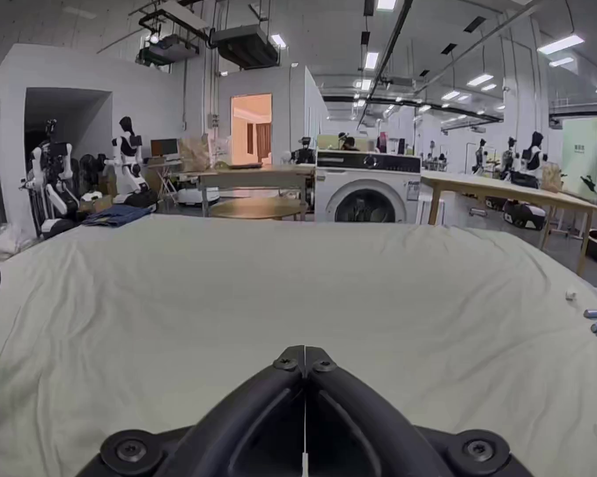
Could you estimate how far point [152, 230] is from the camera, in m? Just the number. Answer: 0.85
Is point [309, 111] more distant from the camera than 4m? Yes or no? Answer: yes
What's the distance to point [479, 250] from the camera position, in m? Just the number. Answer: 0.65
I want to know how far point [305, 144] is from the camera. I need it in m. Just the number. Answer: 2.68
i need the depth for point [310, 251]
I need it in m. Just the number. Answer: 0.67
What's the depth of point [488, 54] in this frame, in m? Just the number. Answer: 4.34
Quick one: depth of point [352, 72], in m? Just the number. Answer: 6.69
